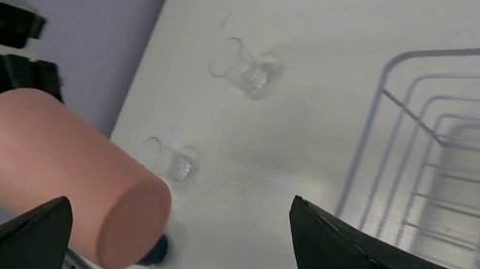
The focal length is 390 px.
Please say if the dish rack @ (421, 190) is on the left or right of the tool.
[A] right
[B] left
-> [A]
Is the dish rack @ (421, 190) beyond where the jaws end up after a 8 cm advance along their pointing direction?
[A] No
[B] Yes
-> [B]
